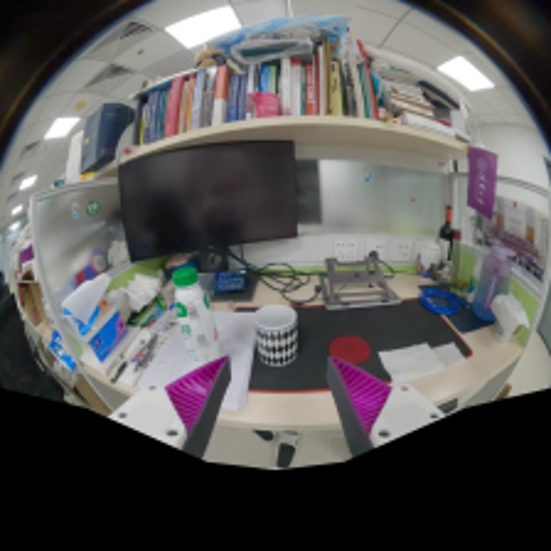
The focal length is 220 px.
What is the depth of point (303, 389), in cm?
32.9
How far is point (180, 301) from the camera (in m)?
0.315
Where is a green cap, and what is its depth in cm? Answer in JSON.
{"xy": [183, 276], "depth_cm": 30.9}
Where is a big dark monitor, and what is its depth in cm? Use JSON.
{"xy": [237, 193], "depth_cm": 60.3}
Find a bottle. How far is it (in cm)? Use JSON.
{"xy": [193, 313], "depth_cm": 32.3}
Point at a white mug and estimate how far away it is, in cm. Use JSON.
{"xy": [274, 348], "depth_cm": 36.8}
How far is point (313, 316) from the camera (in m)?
0.542
